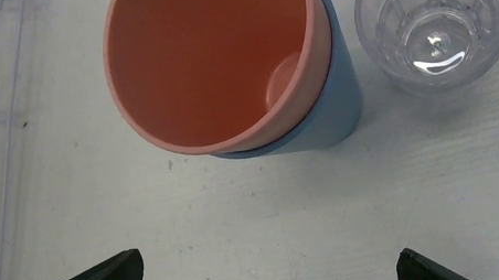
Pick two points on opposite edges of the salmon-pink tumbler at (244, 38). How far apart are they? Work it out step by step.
Physical span ≈ 8.8 cm
Endpoints: (105, 38), (330, 38)
Apparent span = 330 - 105 = 225 px
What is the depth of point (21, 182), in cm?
40.8
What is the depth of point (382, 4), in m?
0.201
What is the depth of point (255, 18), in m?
0.218
